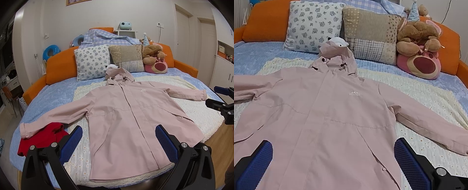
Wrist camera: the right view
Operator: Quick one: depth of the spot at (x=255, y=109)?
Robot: ~46.6 cm
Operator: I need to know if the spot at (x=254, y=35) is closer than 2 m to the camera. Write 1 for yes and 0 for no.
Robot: 1
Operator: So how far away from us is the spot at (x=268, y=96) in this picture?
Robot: ~52.9 cm
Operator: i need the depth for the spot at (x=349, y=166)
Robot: ~36.4 cm
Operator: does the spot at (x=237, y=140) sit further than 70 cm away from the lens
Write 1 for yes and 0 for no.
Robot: 0
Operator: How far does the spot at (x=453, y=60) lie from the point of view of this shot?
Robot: ~106.7 cm
